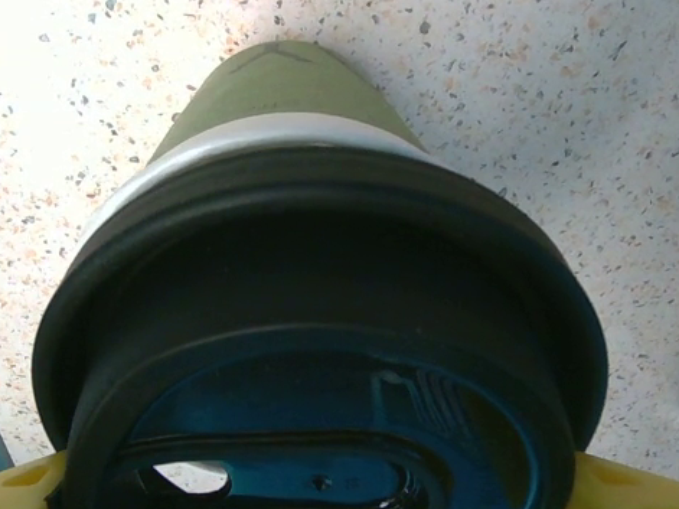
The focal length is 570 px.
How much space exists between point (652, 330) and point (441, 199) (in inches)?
9.87

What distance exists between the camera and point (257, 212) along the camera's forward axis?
64 millimetres

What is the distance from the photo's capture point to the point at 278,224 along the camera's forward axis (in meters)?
0.067

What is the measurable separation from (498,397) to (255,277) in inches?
1.21

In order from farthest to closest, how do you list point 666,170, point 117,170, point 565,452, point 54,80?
point 666,170 → point 117,170 → point 54,80 → point 565,452

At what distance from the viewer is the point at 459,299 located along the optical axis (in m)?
0.065

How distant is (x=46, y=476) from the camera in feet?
0.251

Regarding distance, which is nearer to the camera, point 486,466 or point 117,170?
point 486,466

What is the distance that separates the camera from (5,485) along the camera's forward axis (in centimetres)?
7.3

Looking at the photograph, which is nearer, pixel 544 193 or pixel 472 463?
pixel 472 463

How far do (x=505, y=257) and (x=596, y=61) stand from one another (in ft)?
0.503

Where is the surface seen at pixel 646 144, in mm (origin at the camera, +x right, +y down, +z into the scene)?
(113, -40, 214)

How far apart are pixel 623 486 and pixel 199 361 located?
0.192 feet

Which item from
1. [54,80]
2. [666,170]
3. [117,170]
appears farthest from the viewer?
[666,170]

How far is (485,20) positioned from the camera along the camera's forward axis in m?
0.183

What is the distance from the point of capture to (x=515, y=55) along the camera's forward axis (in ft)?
0.624

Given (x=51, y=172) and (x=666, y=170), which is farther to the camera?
(x=666, y=170)

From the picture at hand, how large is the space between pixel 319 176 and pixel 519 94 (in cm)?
15.6

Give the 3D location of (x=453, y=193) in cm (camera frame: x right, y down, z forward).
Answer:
(1.3, -0.7, 6.7)

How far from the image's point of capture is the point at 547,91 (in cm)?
19.9

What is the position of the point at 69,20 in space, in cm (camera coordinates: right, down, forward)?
(-8.3, -7.2, 17.0)

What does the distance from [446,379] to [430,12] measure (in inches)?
5.78

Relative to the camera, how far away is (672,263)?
249 mm
